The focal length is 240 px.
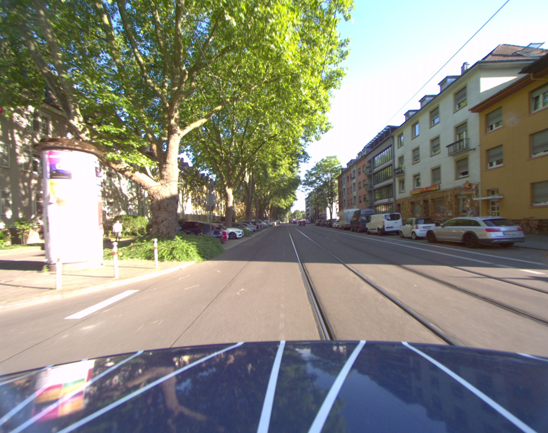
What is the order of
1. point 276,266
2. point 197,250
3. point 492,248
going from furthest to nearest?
point 492,248 > point 197,250 > point 276,266

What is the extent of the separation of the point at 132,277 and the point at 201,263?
8.86 feet

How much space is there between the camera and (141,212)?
95.8 feet

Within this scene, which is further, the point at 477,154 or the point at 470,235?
the point at 477,154

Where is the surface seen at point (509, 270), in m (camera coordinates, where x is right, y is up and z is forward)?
(6.92, -1.58, 6.64)

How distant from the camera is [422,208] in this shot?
26523 millimetres

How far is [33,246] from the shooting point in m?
15.4

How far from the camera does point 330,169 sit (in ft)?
199

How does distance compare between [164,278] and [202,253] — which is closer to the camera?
[164,278]

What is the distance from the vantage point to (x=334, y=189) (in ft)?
232

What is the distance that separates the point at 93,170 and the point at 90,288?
13.8 feet

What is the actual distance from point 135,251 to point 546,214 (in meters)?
22.5

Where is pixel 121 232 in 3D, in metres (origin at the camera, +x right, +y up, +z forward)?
(-12.25, -1.34, 19.57)

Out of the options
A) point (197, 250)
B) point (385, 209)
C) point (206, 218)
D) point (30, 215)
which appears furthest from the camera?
point (206, 218)

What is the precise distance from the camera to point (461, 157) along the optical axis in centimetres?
2063

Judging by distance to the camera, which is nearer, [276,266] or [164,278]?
[164,278]

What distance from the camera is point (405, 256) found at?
947 cm

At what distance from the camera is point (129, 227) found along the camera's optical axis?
22.9 m

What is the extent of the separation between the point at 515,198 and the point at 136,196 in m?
35.1

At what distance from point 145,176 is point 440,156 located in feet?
85.6

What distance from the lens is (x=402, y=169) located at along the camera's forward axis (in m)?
30.4

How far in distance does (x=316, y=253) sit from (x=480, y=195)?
55.0 feet

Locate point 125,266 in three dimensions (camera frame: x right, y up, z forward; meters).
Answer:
(-5.40, -1.83, 8.81)
